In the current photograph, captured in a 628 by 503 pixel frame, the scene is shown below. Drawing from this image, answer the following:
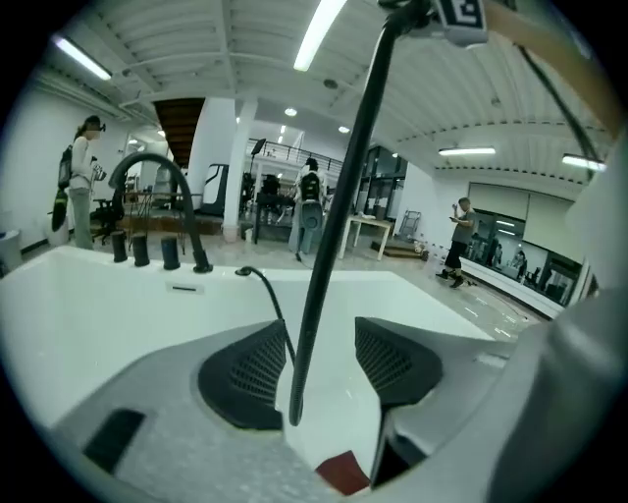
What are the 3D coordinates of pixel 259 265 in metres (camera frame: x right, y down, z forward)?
(-0.688, 0.200, 1.656)

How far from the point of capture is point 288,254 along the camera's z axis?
2.180 metres

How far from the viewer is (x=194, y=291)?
297mm

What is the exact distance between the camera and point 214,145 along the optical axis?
7.688 ft

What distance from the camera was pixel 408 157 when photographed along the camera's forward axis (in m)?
3.221

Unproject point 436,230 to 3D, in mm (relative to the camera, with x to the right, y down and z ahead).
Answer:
(3626, -562, 3869)

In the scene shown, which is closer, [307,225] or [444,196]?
[307,225]

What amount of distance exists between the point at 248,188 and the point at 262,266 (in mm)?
3155

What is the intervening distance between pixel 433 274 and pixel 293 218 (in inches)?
119.67

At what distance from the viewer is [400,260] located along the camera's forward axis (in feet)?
10.565

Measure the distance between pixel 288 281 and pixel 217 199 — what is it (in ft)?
9.666

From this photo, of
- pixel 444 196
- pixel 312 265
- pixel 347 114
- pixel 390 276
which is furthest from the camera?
pixel 444 196

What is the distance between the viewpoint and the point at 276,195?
2222mm

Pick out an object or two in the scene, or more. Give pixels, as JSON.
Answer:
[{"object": "hose", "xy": [324, 256]}]

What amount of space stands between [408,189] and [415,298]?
5751 mm

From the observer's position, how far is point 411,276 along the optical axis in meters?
2.366

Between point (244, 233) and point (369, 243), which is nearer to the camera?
point (244, 233)

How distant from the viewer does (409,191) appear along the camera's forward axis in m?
4.751
